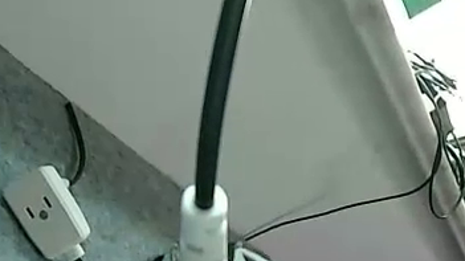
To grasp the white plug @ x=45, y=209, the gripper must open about 3.3 cm.
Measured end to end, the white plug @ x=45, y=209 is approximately 6.1 cm.
